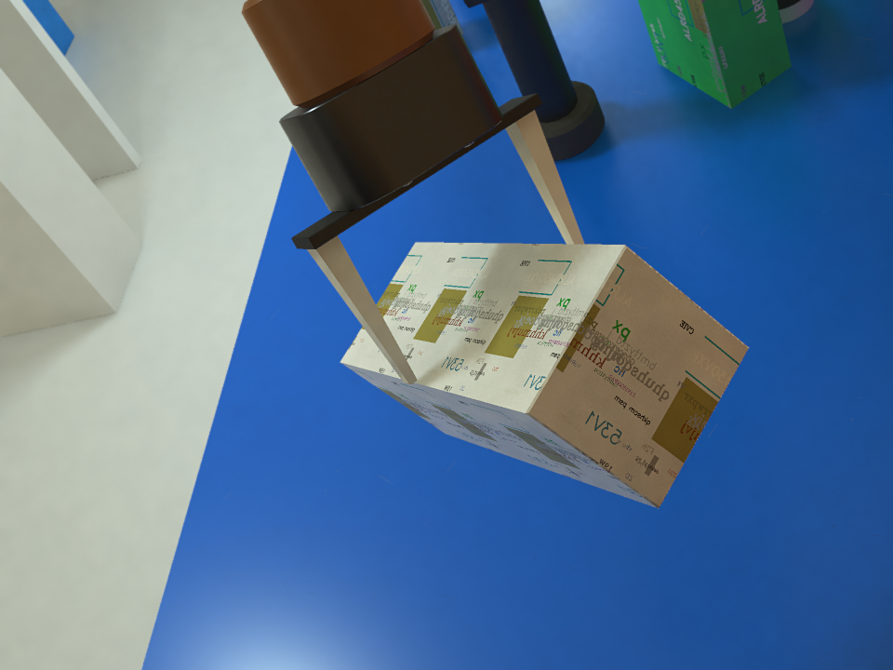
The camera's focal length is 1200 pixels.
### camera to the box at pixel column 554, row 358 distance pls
around 45.9 cm

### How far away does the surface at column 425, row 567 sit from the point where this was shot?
around 84.9 cm

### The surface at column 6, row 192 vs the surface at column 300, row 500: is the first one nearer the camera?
no

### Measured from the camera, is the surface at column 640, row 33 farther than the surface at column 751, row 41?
yes

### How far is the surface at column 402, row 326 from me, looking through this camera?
around 59.7 cm

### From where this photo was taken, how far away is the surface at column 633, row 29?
around 116.4 cm

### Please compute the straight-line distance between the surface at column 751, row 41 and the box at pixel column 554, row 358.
around 63.8 cm

